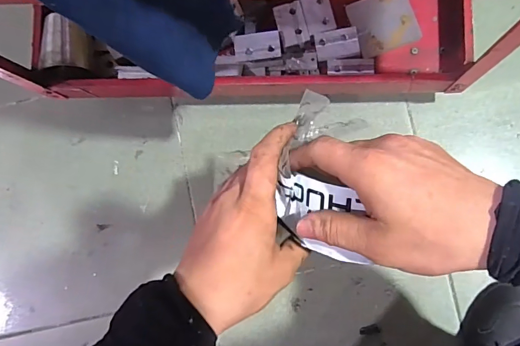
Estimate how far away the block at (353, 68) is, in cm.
61.3
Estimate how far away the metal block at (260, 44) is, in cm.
61.5
